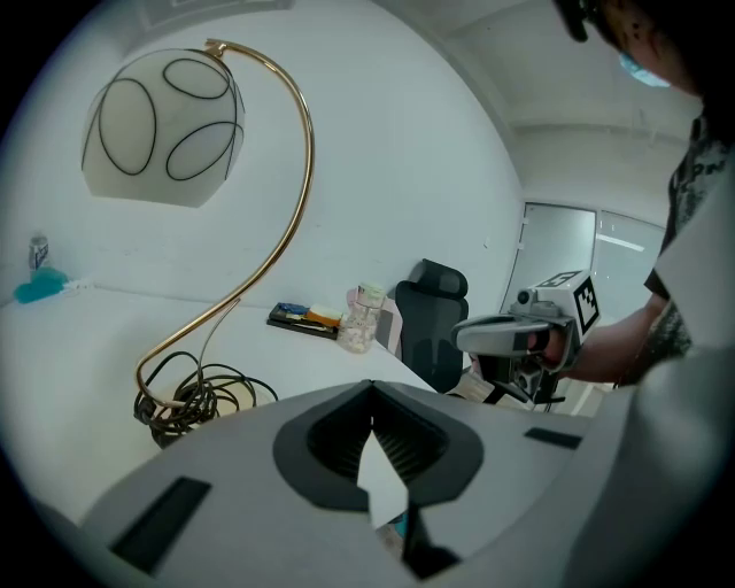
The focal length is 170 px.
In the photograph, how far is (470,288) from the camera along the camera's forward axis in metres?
1.259

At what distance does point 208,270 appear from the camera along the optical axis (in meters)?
0.420

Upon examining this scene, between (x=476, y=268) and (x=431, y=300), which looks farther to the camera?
(x=476, y=268)

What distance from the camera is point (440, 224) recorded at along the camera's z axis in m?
0.882

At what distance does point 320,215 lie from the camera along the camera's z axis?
56.1cm

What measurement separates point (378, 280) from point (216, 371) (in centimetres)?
65.1

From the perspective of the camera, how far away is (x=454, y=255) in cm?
102.5

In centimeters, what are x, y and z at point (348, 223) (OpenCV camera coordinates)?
(-7.5, -26.9, 62.1)

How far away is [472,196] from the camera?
3.201 feet

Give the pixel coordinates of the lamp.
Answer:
(160, 125)

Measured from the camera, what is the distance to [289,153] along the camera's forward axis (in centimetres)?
44.0

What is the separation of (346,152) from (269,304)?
24.27 inches

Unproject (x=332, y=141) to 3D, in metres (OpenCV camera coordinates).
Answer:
(-0.127, -0.543, 0.490)

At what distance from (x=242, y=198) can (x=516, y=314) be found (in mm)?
697

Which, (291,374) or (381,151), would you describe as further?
(381,151)

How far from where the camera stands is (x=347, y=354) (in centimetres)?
43.0

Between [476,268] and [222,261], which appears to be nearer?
[222,261]

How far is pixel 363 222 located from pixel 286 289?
1.266ft
